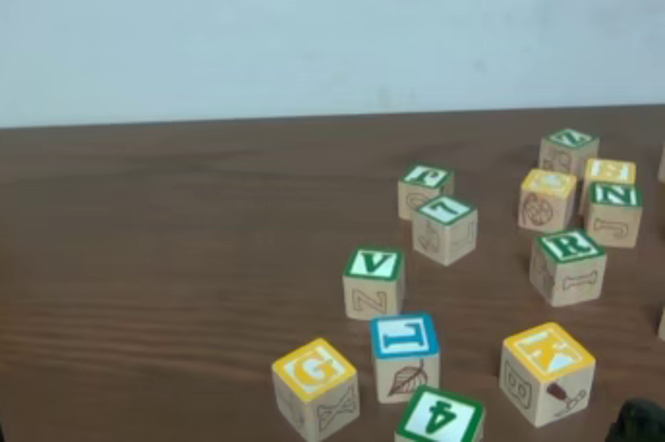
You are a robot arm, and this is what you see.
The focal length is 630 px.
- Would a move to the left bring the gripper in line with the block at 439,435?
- no
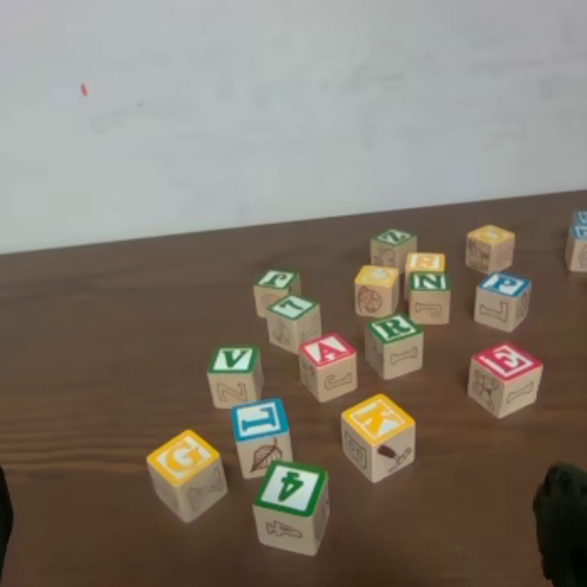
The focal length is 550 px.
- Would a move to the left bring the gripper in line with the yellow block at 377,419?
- no
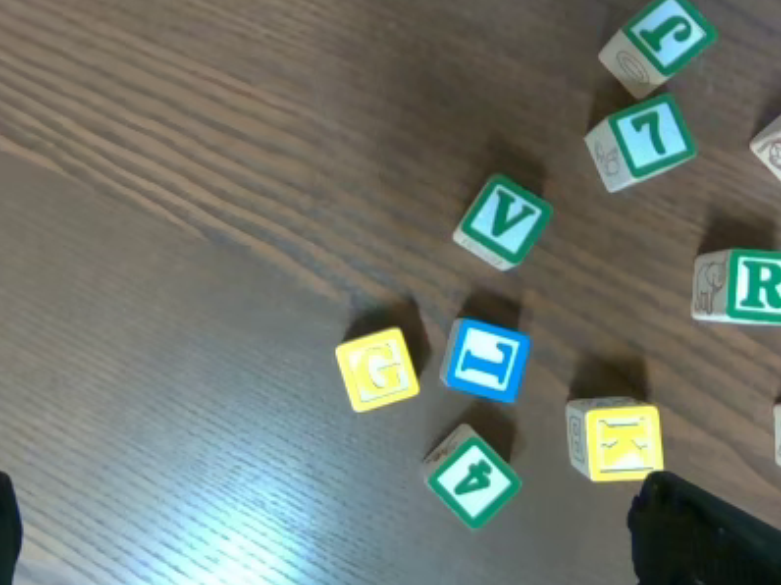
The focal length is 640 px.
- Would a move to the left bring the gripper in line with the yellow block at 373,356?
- no
